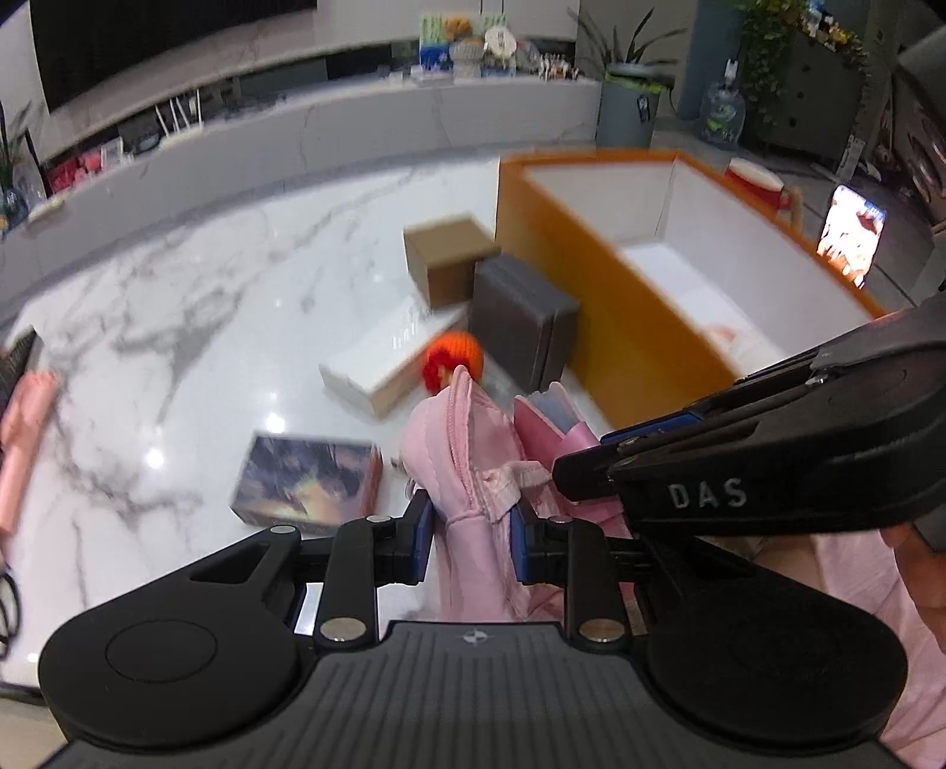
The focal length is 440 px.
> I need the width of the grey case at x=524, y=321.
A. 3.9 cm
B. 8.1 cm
B. 8.1 cm
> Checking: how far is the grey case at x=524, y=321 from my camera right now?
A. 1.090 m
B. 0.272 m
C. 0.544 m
B. 0.272 m
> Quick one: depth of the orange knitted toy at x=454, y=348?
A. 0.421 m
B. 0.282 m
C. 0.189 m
B. 0.282 m
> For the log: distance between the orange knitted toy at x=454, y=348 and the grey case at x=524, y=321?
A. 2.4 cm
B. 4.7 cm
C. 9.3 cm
B. 4.7 cm
